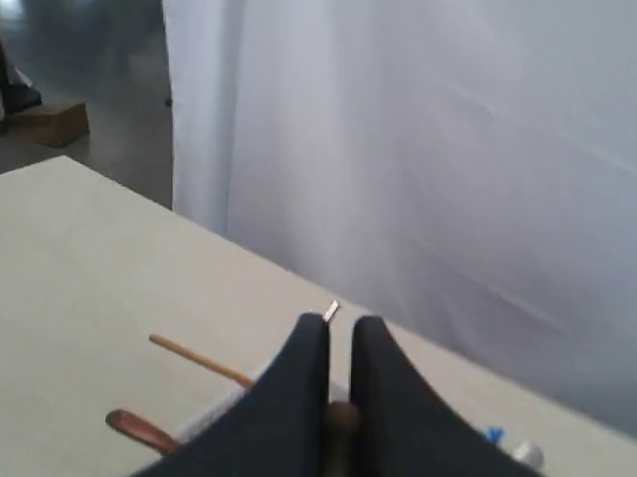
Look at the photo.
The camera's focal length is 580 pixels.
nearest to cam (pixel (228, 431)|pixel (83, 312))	pixel (228, 431)
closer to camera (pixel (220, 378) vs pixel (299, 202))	pixel (220, 378)
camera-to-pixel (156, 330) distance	64.6 centimetres
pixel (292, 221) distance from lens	108.7 centimetres
